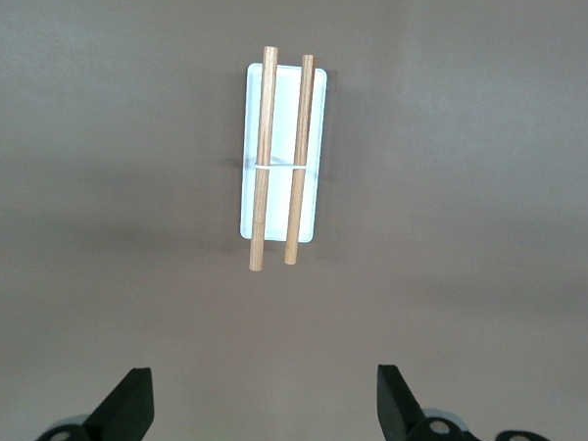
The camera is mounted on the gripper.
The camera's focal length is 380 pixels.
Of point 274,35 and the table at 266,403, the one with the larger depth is the table at 266,403.
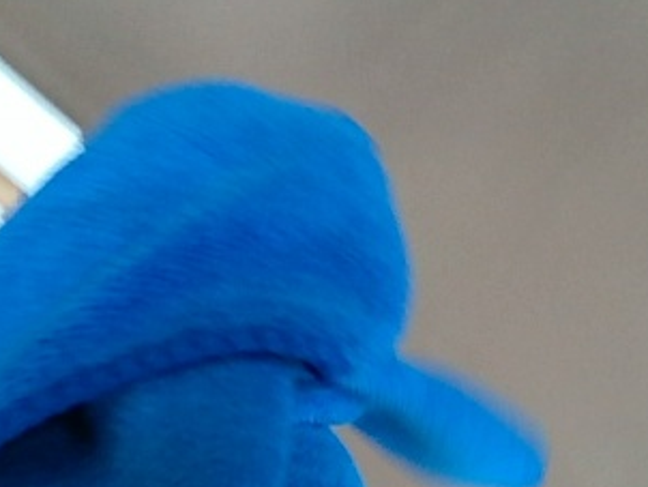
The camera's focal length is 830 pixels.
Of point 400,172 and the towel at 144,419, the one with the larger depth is point 400,172.
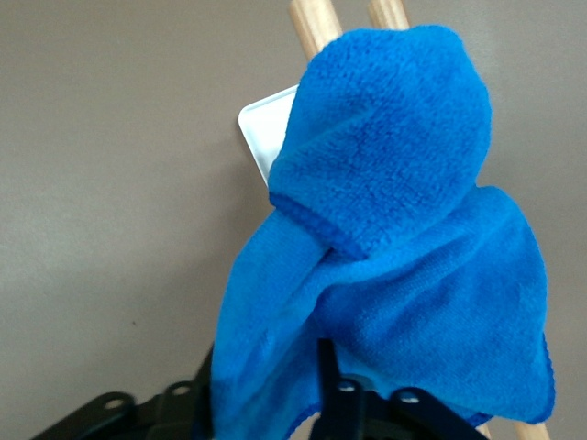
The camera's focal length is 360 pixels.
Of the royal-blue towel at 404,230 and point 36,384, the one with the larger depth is point 36,384.
